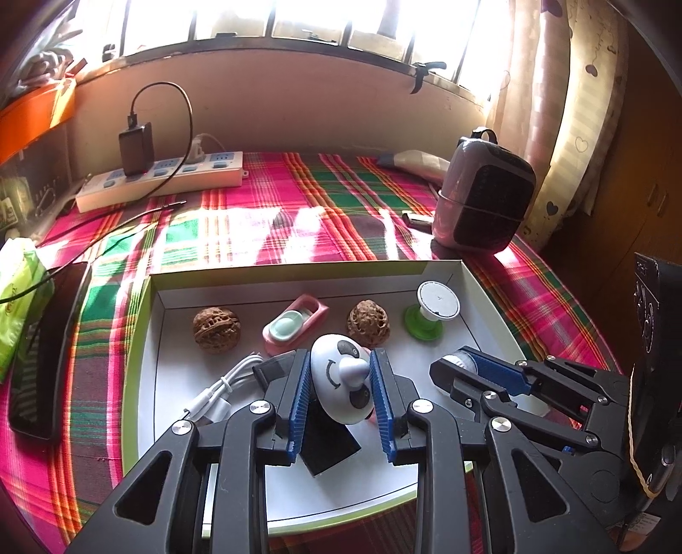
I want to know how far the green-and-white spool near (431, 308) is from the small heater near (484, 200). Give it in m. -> About 0.151 meters.
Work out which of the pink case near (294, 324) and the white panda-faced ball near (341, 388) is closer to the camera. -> The white panda-faced ball.
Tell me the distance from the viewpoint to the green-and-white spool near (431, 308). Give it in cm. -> About 16.6 centimeters.
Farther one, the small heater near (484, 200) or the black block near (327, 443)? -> The small heater.
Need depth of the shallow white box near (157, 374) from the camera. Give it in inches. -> About 4.9 inches.
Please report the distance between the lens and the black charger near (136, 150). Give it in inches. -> About 8.6 inches.
